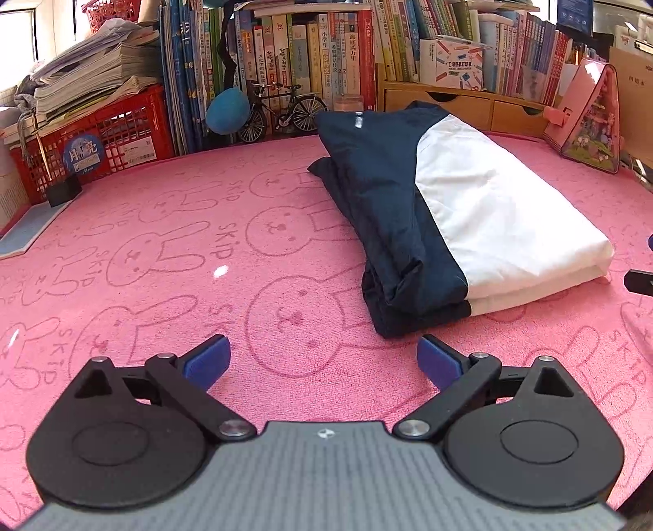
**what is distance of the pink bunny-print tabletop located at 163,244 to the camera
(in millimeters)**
246 mm.

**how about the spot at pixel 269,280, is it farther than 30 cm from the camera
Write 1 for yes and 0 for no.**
0

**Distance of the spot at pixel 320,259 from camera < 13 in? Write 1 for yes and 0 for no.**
1

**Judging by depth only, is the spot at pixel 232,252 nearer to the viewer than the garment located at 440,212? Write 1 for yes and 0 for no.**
0

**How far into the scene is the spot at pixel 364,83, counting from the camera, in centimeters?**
45.9 cm or so.

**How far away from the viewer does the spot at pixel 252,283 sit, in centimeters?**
Looks like 20.4 cm.

